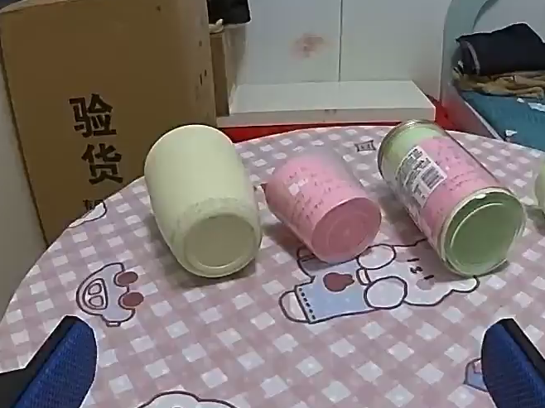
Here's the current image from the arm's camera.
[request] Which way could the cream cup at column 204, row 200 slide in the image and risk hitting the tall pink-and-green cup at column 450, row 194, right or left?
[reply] right
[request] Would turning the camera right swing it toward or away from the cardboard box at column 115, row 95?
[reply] away from
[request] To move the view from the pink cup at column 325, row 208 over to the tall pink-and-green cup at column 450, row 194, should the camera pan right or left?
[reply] right
